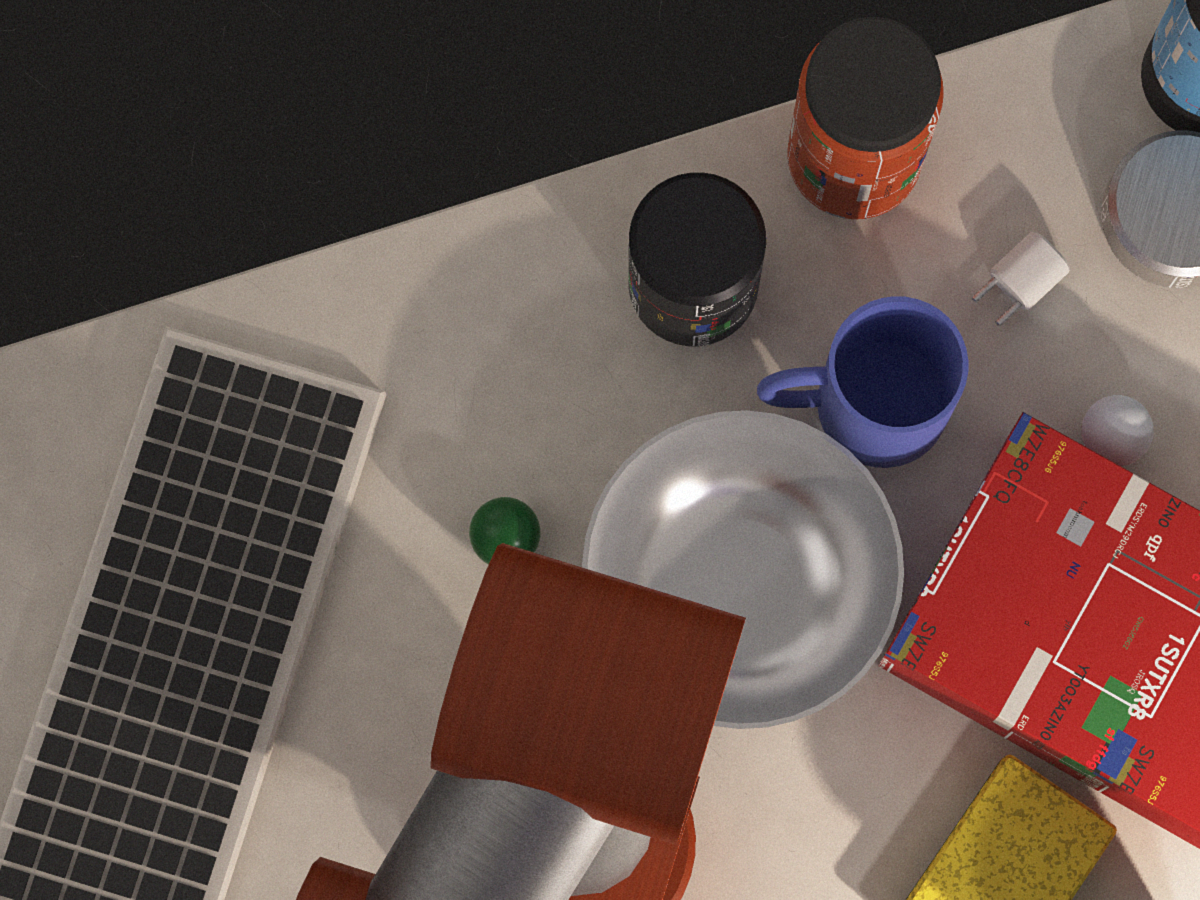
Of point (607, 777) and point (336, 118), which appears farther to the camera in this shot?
point (336, 118)

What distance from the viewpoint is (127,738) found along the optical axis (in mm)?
1806

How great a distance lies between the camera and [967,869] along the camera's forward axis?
1780mm

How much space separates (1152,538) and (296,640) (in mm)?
473

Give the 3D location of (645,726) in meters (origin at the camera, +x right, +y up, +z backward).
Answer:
(0.017, -0.105, -1.245)

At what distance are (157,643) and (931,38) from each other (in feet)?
3.244

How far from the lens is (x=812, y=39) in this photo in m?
2.552

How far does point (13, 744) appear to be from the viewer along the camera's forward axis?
182.2 cm

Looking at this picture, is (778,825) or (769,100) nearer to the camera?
(778,825)

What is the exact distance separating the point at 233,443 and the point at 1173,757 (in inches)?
21.46

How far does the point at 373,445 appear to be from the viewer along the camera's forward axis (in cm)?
185.2

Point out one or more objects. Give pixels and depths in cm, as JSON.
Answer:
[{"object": "bowl", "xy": [760, 552], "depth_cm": 183.5}, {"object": "keyboard", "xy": [186, 628], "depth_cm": 181.9}]

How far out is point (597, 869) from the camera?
5.160ft

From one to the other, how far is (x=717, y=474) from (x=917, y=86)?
250 millimetres

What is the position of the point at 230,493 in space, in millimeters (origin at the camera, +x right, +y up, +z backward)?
(-207, -24, -1833)

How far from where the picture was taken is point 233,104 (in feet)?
8.351

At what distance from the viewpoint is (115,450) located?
6.077 ft

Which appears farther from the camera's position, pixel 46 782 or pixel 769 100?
pixel 769 100
